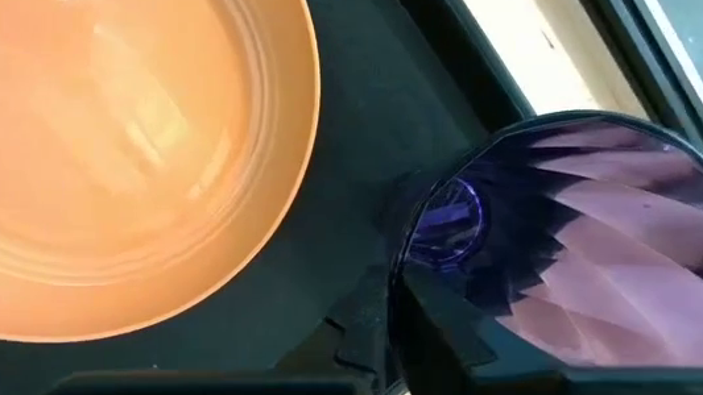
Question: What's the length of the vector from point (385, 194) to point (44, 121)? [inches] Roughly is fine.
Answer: Roughly 7 inches

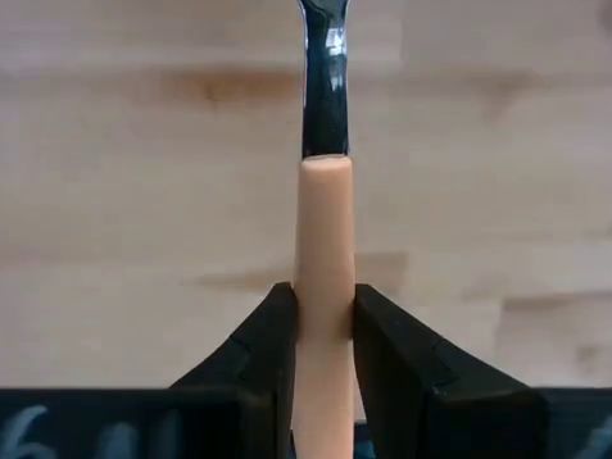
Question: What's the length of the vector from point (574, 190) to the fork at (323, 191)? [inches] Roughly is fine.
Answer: Roughly 8 inches

